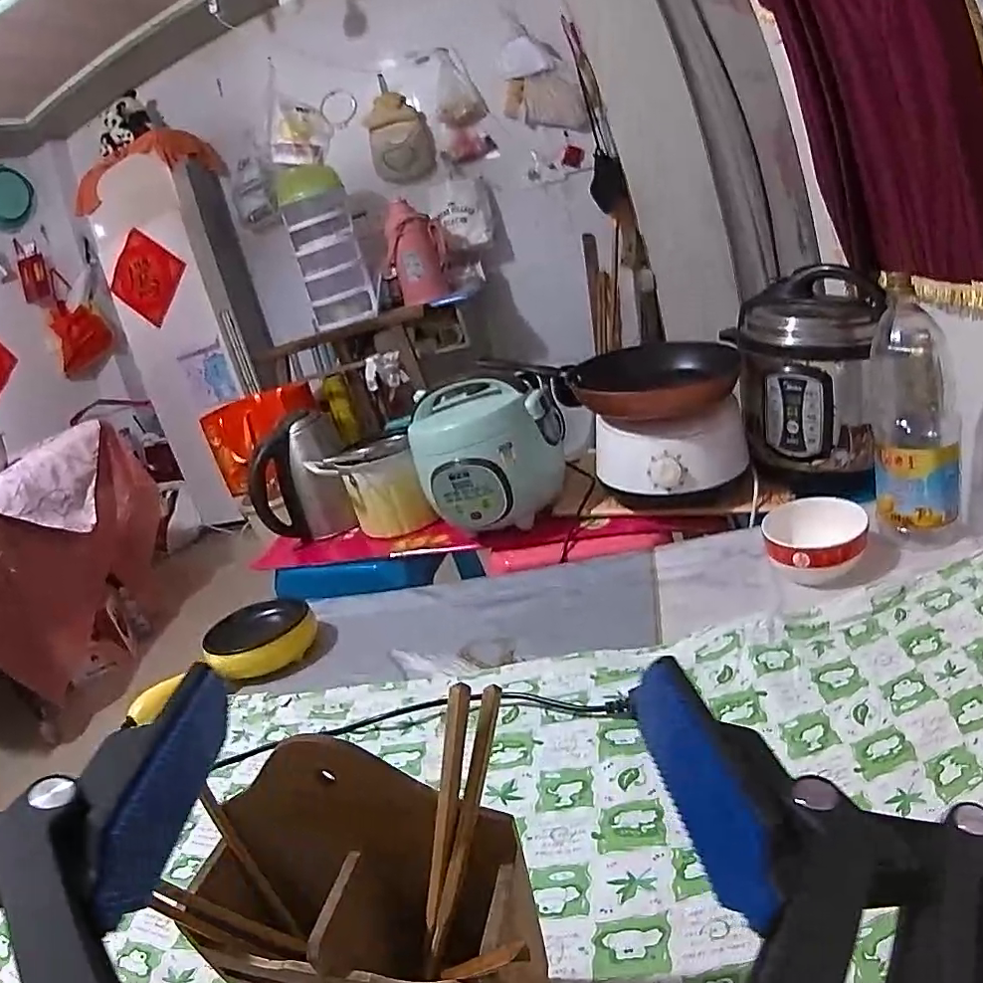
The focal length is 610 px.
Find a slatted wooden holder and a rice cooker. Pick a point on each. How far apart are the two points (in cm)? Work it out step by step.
Slatted wooden holder: pixel (335, 827), depth ≈ 23.4 cm
Rice cooker: pixel (485, 441), depth ≈ 82.1 cm
Difference in the image plane ≈ 24.9 cm
Depth difference = 82.1 - 23.4 = 58.7 cm
Distance = √(difference in the image plane² + depth difference²) = √(24.9² + 58.7²) = 63.8 cm
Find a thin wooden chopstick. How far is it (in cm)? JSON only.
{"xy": [292, 926], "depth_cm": 25.0}
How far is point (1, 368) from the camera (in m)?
2.224
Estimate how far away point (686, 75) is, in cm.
157.3
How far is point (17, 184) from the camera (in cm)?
222.5
